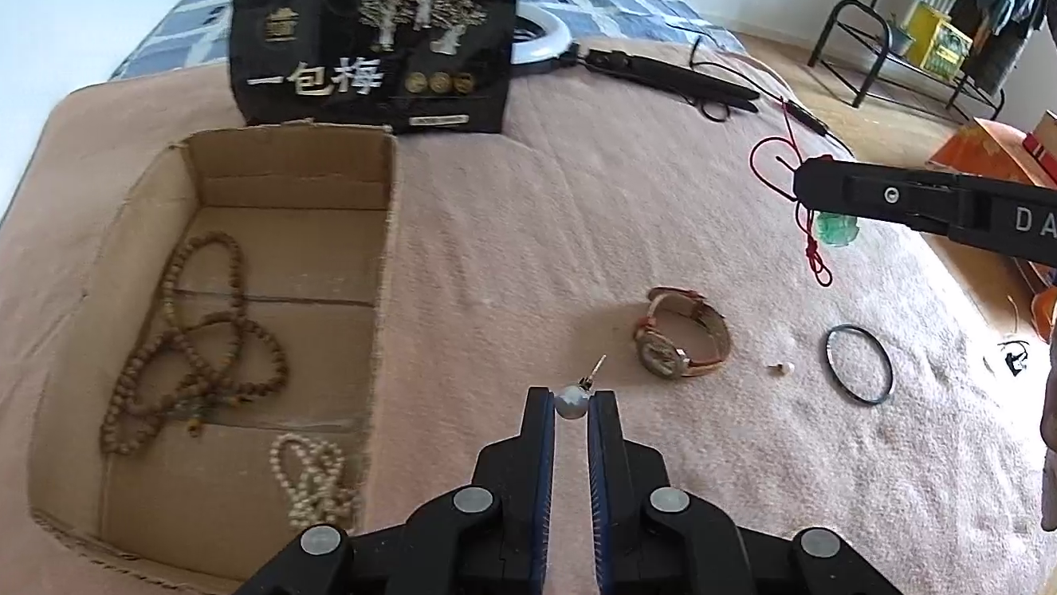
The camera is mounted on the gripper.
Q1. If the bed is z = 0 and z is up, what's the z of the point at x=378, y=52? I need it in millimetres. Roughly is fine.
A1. 67 mm

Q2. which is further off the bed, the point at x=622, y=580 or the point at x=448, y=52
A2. the point at x=622, y=580

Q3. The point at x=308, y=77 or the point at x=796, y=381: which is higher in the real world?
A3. the point at x=308, y=77

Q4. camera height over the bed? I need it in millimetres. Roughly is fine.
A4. 237 mm

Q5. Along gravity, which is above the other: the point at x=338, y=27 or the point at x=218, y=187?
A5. the point at x=338, y=27

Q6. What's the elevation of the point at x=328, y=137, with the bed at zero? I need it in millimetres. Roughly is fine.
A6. 57 mm

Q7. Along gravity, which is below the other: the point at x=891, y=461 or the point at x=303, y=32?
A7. the point at x=891, y=461

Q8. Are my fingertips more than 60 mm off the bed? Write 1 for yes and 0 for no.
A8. 1

